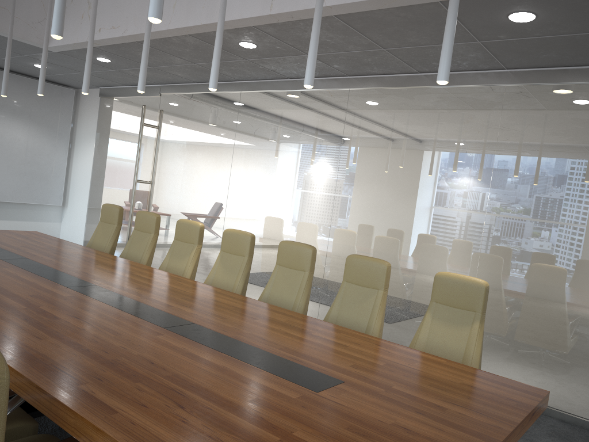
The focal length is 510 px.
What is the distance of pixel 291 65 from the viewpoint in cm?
655

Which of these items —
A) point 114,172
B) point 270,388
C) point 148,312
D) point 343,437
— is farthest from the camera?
point 114,172

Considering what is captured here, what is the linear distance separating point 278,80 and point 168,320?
16.0ft

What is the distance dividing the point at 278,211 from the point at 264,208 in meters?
0.27

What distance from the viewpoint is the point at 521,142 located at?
17.7ft

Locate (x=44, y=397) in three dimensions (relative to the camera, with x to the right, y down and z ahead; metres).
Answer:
(-1.05, 0.74, 2.15)

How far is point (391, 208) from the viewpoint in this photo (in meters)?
6.29

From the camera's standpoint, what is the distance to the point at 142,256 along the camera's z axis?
626 cm

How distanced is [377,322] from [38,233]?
16.0ft

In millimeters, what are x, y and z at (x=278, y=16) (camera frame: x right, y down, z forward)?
(-154, -1916, 4793)

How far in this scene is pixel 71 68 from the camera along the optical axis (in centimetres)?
879

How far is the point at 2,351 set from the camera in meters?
2.50

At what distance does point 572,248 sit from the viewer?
16.6ft

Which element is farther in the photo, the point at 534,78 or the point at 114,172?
the point at 114,172

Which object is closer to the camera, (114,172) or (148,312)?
(148,312)

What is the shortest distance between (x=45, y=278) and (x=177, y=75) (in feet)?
15.8

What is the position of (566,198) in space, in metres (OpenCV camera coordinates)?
(2.73, -0.23, 5.13)

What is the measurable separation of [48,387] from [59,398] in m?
0.13

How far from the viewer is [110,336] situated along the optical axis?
9.72 feet

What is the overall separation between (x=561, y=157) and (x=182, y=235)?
4.18 metres

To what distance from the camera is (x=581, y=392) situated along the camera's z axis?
497 centimetres

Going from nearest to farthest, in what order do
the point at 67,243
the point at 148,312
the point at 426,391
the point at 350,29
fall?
the point at 426,391
the point at 148,312
the point at 350,29
the point at 67,243

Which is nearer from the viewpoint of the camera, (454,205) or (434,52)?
(434,52)
